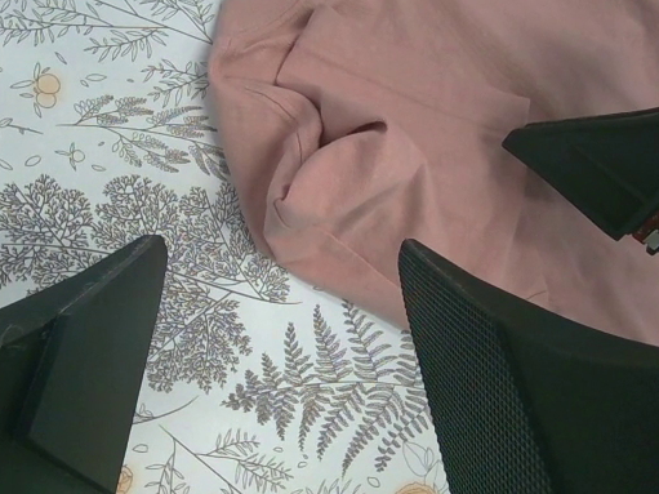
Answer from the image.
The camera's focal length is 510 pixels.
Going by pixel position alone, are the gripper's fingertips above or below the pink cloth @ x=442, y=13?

Below.

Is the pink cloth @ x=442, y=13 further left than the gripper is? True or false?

False.

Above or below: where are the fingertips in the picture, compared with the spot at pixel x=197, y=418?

Above.

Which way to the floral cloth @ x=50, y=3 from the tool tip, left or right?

Left.

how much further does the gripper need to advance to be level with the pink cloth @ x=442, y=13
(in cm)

~20.4 centimeters.

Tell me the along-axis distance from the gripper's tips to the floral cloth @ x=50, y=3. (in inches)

~5.6 inches.

